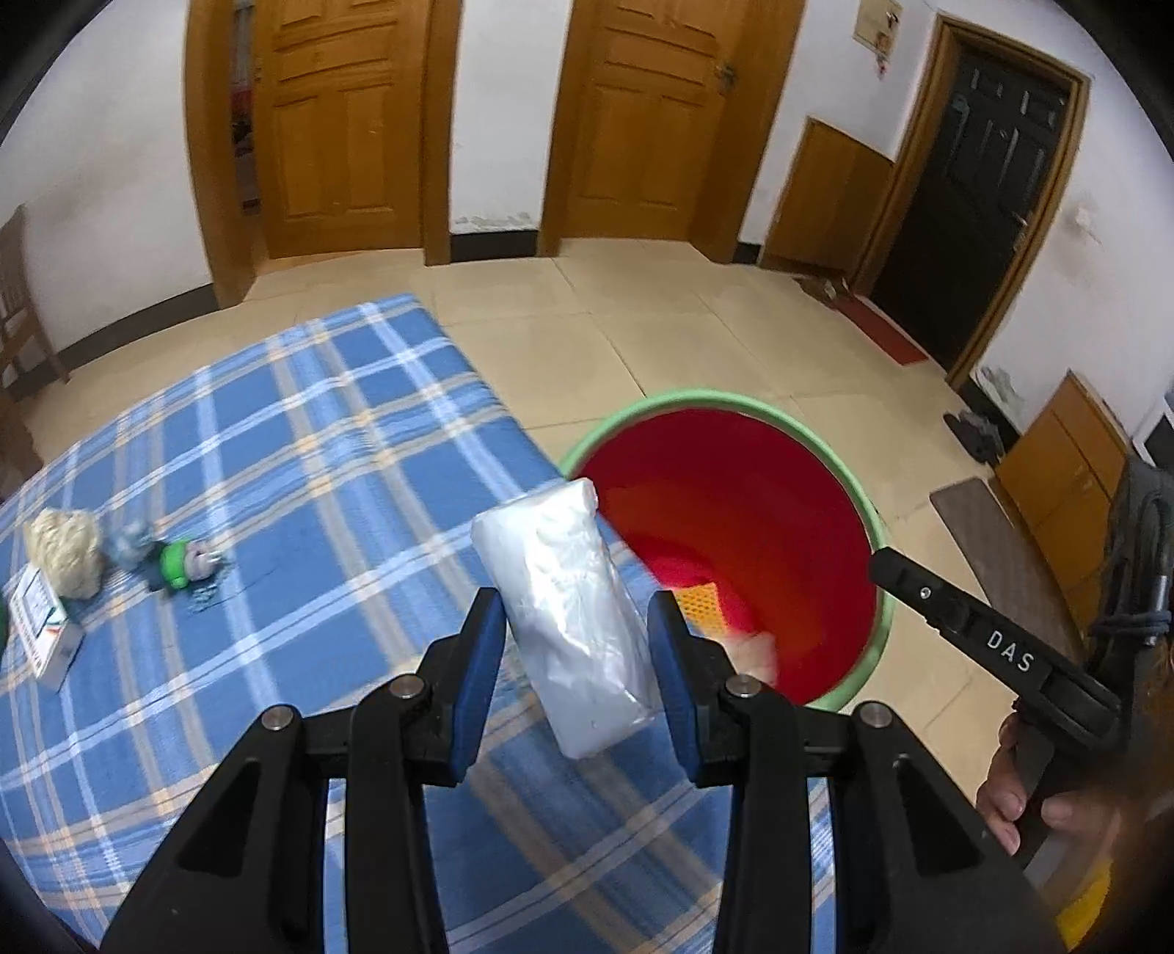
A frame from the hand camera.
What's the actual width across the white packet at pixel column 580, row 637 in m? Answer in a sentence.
In reality, the white packet at pixel column 580, row 637 is 0.031 meters wide.

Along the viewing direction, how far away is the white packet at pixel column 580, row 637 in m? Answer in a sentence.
Looking through the camera, the white packet at pixel column 580, row 637 is about 0.100 meters away.

